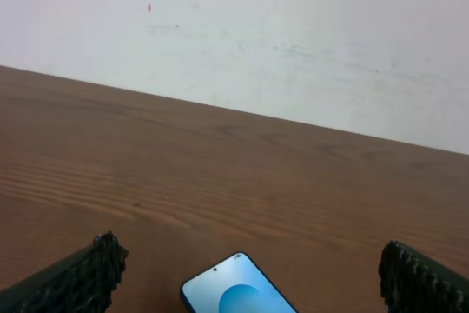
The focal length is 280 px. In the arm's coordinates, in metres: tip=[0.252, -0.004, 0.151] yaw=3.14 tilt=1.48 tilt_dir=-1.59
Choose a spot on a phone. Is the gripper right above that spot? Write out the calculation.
Phone: at (233, 288)
Spot straight below the gripper: below the picture
Offset right in the picture ≈ 0.015 m
Offset up in the picture ≈ 0.092 m
Picture right, in the arm's axes = (cos(yaw), sin(yaw)) = (cos(3.14), sin(3.14)) = (-1.000, 0.002)
Picture up, in the arm's axes = (-sin(yaw), cos(yaw)) = (-0.002, -1.000)
Move = offset right · picture right + offset up · picture up = 0.015 · (-1.000, 0.002) + 0.092 · (-0.002, -1.000) = (-0.015, -0.092) m
New position = tip + move = (0.252, -0.004) + (-0.015, -0.092) = (0.237, -0.096) m
Distance to move = √((-0.015)² + (-0.092)²) = 0.093 m
Lined up (within 0.02 m)? 0.093 ≥ 0.02, so no
